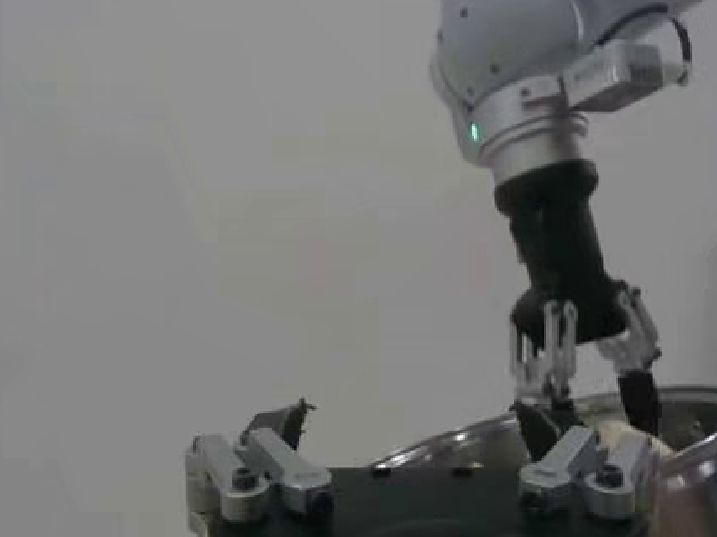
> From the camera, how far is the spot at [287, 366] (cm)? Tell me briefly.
The spot at [287, 366] lies at roughly 69.3 cm from the camera.
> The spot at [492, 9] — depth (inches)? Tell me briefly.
The range from the camera to the spot at [492, 9] is 14.0 in.
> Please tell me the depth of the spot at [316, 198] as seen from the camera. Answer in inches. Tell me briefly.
The range from the camera to the spot at [316, 198] is 29.2 in.
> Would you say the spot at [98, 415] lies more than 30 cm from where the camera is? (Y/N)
Y
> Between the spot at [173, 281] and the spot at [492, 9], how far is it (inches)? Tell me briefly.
Going straight from the spot at [492, 9] to the spot at [173, 281] covers 18.9 in.
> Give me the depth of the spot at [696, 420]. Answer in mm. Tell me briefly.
Seen from the camera, the spot at [696, 420] lies at a depth of 401 mm.
